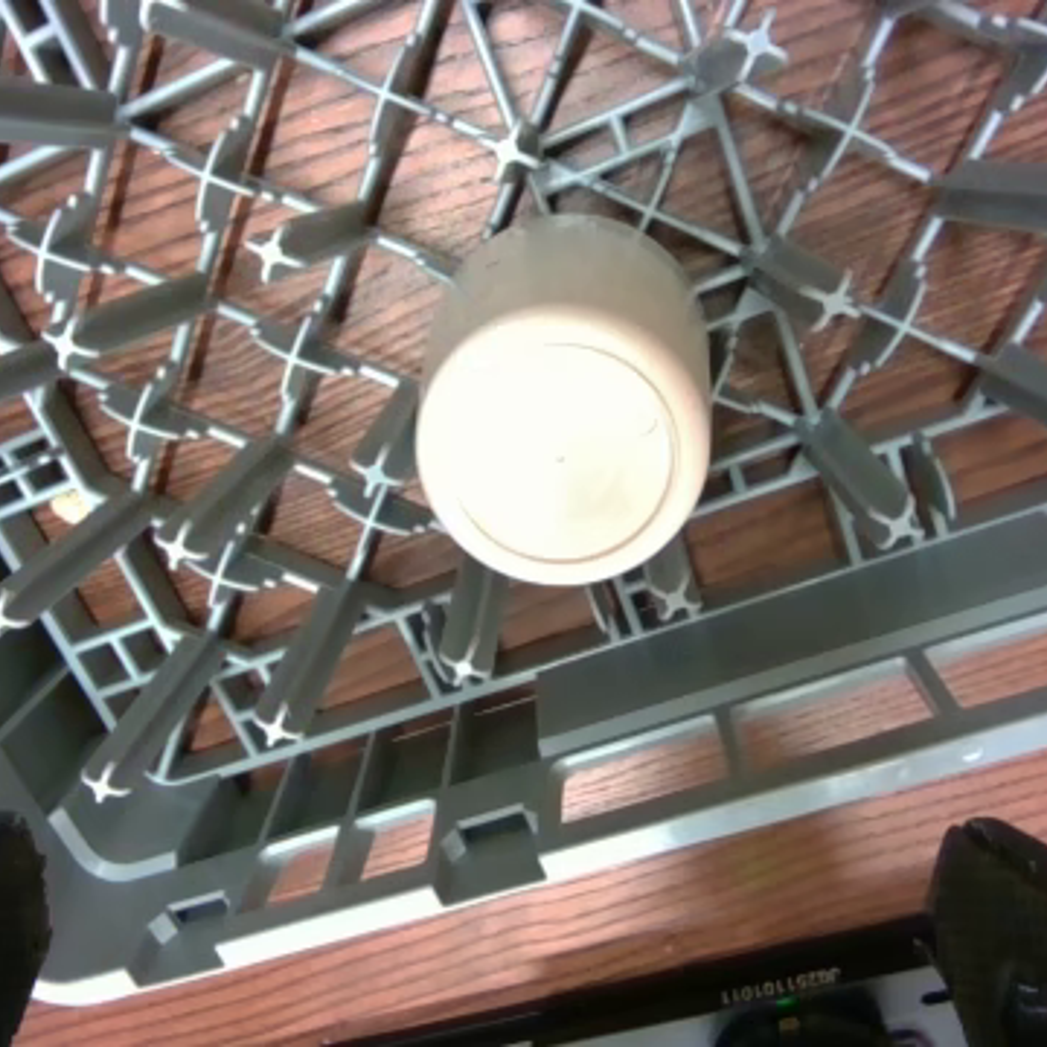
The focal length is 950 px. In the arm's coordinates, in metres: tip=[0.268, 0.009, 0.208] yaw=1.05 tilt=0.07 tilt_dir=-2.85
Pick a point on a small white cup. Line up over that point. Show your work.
Small white cup: at (565, 396)
Spot straight below the gripper: (518, 517)
Gap right in the image: about 0.008 m
Gap up in the image: about 0.024 m
Image right, in the arm's axes = (cos(yaw), sin(yaw)) = (cos(1.05), sin(1.05)) = (0.498, 0.867)
Image up, in the arm's axes = (-sin(yaw), cos(yaw)) = (-0.867, 0.498)
Move = gap right * image right + gap up * image up = 0.008 * (0.498, 0.867) + 0.024 * (-0.867, 0.498) = (-0.017, 0.019) m
Goal = tip + move = (0.268, 0.009) + (-0.017, 0.019) = (0.251, 0.028) m
Distance to move = sqrt((-0.017)^2 + 0.019^2) = 0.025 m
Already lined up (within 0.02 m)? 0.025 >= 0.02, so no
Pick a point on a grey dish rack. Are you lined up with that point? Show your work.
Grey dish rack: at (385, 798)
Spot straight below the gripper: (518, 517)
Gap right in the image: about -0.043 m
Gap up in the image: about -0.122 m
Image right, in the arm's axes = (cos(yaw), sin(yaw)) = (cos(1.05), sin(1.05)) = (0.498, 0.867)
Image up, in the arm's axes = (-sin(yaw), cos(yaw)) = (-0.867, 0.498)
Move = gap right * image right + gap up * image up = -0.043 * (0.498, 0.867) + (-0.122) * (-0.867, 0.498) = (0.084, -0.098) m
Goal = tip + move = (0.268, 0.009) + (0.084, -0.098) = (0.352, -0.089) m
Distance to move = sqrt(0.084^2 + (-0.098)^2) = 0.129 m
Lined up (within 0.02 m)? 0.129 >= 0.02, so no
